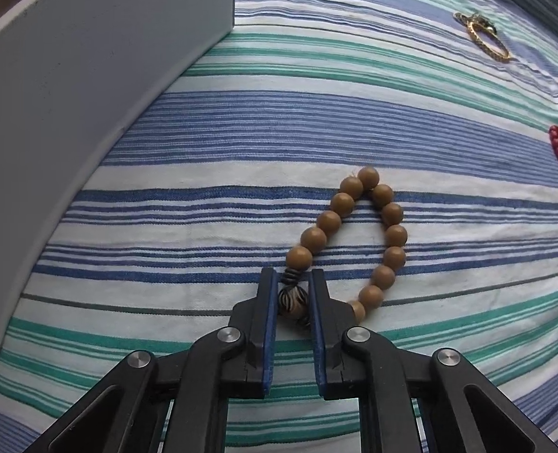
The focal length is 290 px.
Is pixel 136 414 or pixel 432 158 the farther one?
pixel 432 158

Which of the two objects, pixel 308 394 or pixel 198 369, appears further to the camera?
pixel 308 394

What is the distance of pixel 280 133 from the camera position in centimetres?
15.4

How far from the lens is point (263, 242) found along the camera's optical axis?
13.3 centimetres

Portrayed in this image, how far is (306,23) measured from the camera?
0.193 m

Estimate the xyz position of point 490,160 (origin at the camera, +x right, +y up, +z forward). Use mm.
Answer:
(151, 44, 166)

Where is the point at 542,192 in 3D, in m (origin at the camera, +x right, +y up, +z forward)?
(0.211, 0.022, 0.164)

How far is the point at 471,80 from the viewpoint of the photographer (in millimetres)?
197

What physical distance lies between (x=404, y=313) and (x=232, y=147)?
120mm

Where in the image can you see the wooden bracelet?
(352,243)

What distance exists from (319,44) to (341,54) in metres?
0.019

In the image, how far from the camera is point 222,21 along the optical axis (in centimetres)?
16.3

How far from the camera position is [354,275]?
0.132 metres

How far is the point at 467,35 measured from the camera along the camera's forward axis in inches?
9.03

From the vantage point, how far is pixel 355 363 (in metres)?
0.073

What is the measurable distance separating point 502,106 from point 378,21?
0.139m

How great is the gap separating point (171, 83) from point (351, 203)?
0.131 meters

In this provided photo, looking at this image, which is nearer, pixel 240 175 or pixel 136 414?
pixel 136 414
